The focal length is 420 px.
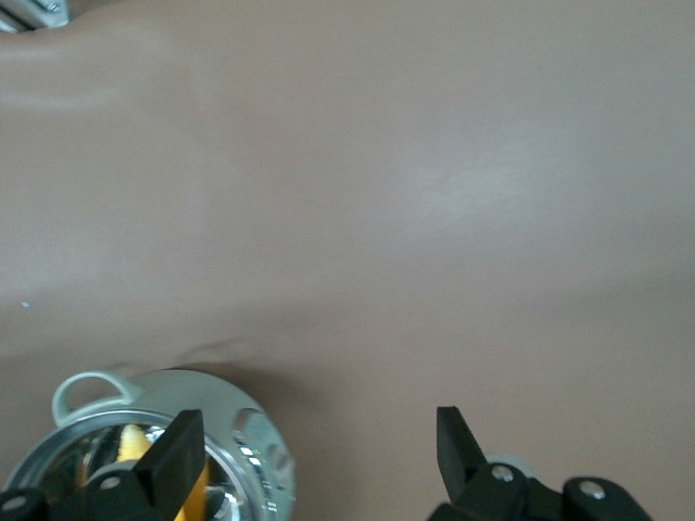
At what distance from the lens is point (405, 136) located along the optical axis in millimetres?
484

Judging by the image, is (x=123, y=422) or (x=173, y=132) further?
(x=173, y=132)

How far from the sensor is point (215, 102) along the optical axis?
48.3 centimetres

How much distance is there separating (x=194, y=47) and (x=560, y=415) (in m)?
0.608

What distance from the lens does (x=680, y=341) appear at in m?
0.492

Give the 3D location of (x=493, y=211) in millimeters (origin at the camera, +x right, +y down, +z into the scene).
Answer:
(166, -59, 487)

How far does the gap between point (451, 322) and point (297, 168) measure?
0.254 meters

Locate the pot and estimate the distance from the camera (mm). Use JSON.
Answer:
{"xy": [244, 424], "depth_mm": 406}

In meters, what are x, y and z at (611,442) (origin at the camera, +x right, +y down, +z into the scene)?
(0.313, 0.215, 0.497)

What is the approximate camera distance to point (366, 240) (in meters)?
0.489

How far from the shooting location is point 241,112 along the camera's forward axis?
19.02 inches

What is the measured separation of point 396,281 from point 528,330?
16.5cm

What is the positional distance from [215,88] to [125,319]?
29.0 cm

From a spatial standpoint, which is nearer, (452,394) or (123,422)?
(123,422)

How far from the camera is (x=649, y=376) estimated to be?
494mm

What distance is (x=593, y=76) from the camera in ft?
1.575

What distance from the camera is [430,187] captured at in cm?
48.6

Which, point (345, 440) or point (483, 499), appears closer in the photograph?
point (483, 499)
